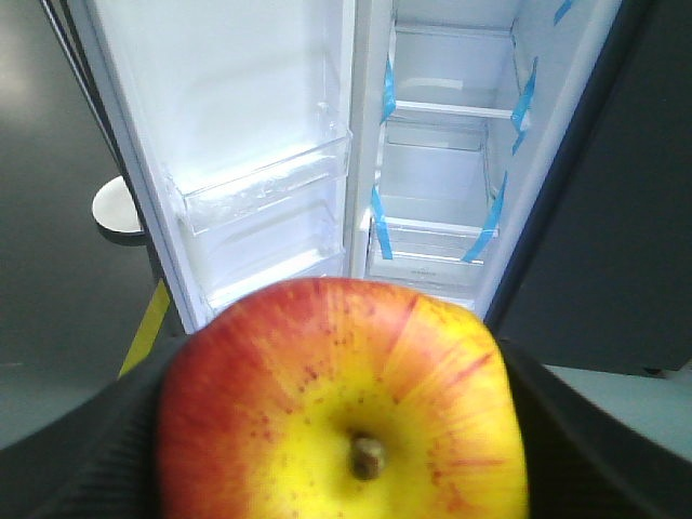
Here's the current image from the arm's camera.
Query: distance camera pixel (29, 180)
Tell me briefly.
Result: From the viewpoint of this photo, pixel (29, 180) is 72.3 inches away.
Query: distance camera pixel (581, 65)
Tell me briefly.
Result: From the viewpoint of this photo, pixel (581, 65) is 34.5 inches away.
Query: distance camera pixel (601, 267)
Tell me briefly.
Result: From the viewpoint of this photo, pixel (601, 267) is 43.6 inches away.
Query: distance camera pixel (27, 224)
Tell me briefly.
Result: From the viewpoint of this photo, pixel (27, 224) is 67.0 inches away.
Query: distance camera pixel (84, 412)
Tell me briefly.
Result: From the viewpoint of this photo, pixel (84, 412) is 3.5 inches away.
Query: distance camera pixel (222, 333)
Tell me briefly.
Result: From the viewpoint of this photo, pixel (222, 333) is 3.7 inches away.
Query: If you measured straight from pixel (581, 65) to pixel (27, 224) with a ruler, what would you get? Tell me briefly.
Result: The distance from pixel (581, 65) to pixel (27, 224) is 64.3 inches.
